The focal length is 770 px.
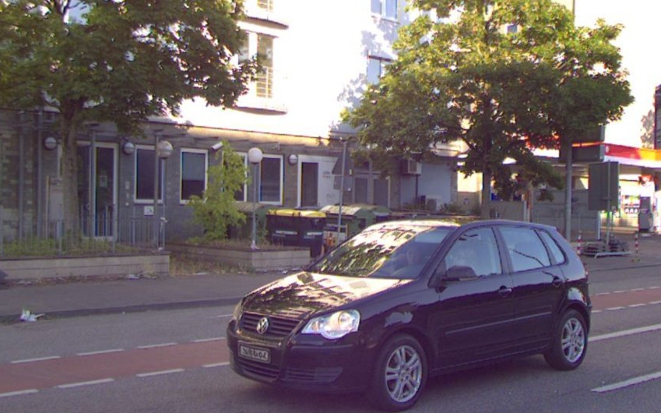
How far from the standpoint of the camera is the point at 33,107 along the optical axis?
782 inches

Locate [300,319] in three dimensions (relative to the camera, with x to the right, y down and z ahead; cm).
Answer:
(-23, 82, 584)

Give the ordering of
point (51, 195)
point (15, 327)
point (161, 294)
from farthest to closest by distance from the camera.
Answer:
point (51, 195), point (161, 294), point (15, 327)

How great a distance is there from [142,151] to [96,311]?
35.7 feet

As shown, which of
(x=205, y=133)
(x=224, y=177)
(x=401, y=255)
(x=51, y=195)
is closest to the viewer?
(x=401, y=255)

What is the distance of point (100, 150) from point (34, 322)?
1329 cm

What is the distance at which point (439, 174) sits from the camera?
3148cm

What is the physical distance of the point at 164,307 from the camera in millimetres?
12677

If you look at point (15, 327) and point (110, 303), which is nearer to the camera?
point (15, 327)

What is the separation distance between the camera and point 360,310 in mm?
5787

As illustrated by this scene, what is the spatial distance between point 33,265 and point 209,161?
995 cm

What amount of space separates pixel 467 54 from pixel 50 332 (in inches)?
600

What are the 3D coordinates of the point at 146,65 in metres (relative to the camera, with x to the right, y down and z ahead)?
(-3.37, -2.49, 14.14)

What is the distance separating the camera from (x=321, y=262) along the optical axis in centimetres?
717

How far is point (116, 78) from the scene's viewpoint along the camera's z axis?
14050 mm

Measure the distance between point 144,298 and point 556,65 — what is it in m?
13.2

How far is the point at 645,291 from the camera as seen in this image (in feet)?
49.2

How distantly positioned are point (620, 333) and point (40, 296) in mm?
8852

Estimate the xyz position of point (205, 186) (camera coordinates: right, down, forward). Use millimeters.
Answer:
(-3215, -491, 19784)

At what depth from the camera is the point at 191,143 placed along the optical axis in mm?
23304

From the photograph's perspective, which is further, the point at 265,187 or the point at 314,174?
the point at 314,174

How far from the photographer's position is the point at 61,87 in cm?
1471

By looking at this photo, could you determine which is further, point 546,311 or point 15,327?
point 15,327
